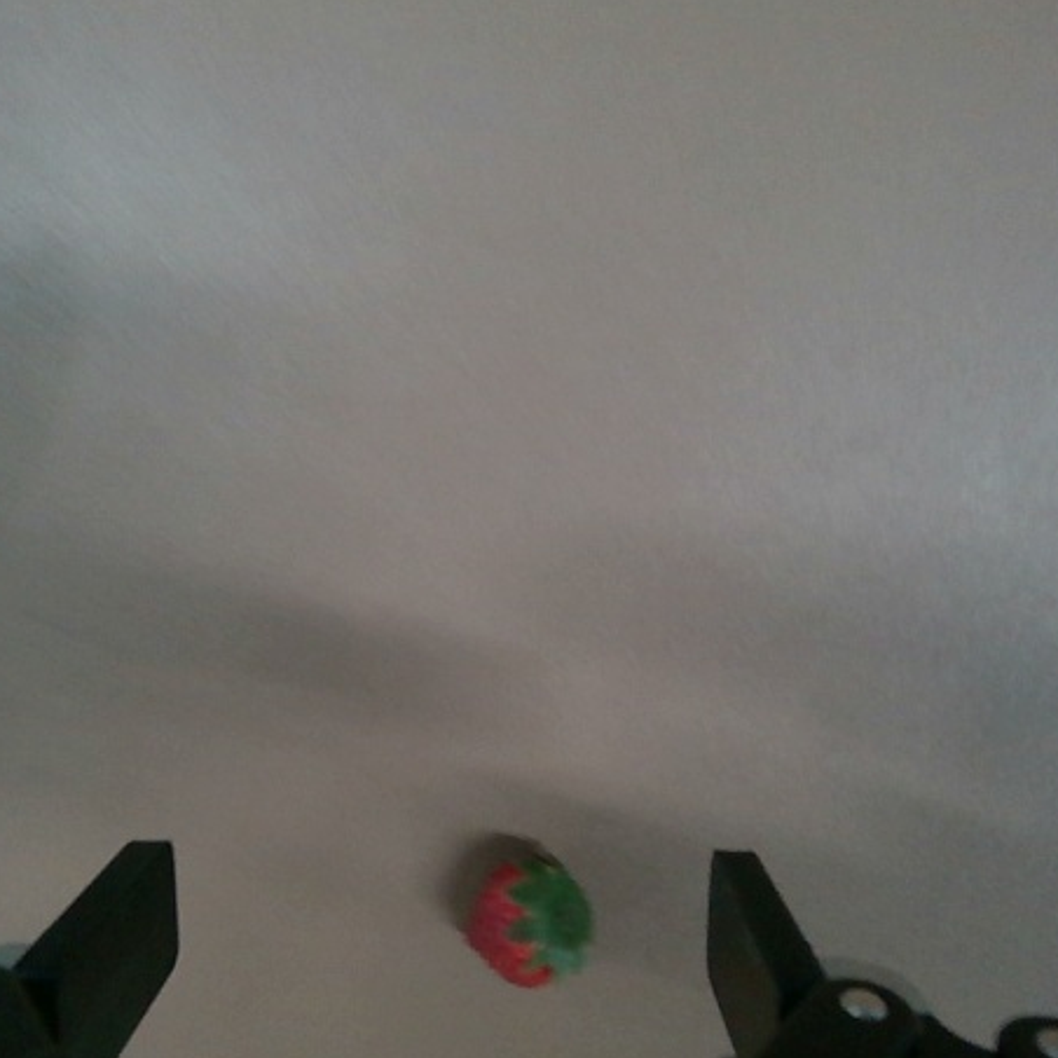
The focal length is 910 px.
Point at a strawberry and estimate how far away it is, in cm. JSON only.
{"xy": [532, 916], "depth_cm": 22.7}
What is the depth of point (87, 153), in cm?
22.1
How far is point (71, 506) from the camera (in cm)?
23.5
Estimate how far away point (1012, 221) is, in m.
0.214
